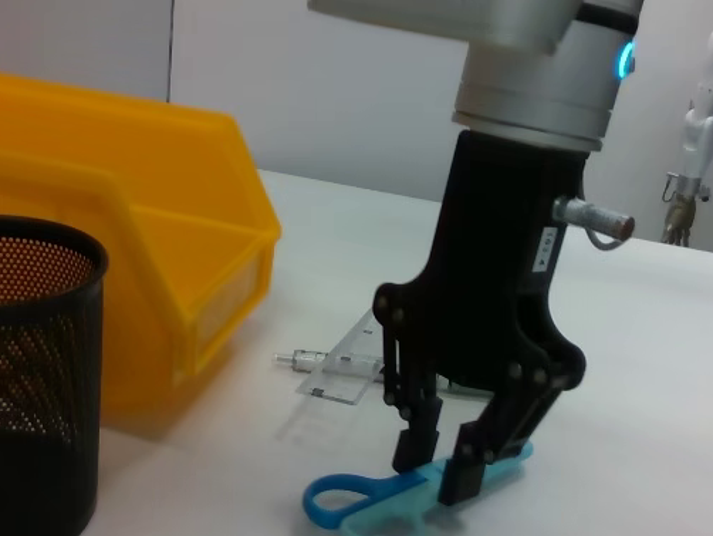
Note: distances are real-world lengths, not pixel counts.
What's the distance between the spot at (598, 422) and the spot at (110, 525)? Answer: Approximately 25.4 centimetres.
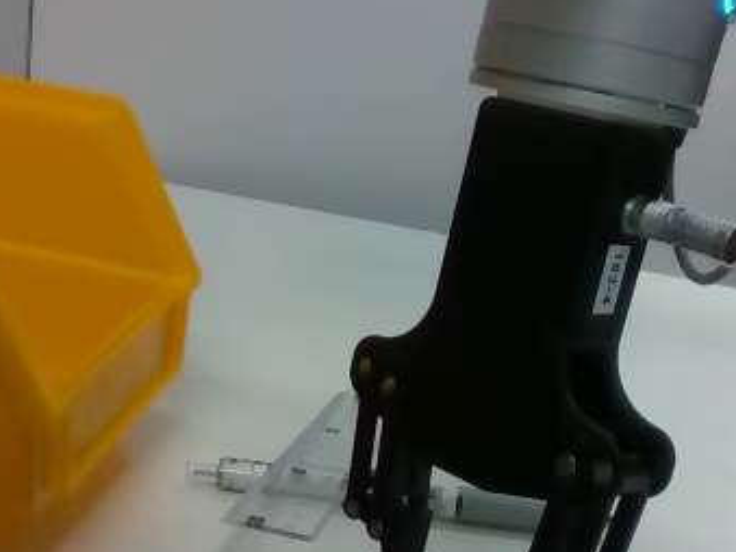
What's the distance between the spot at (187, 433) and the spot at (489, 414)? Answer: Approximately 21.3 centimetres.
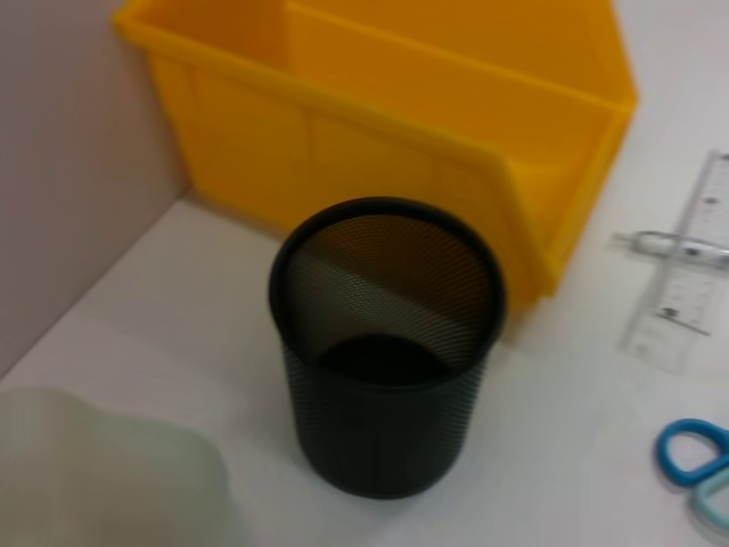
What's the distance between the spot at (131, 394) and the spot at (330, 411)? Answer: Approximately 13.1 centimetres.
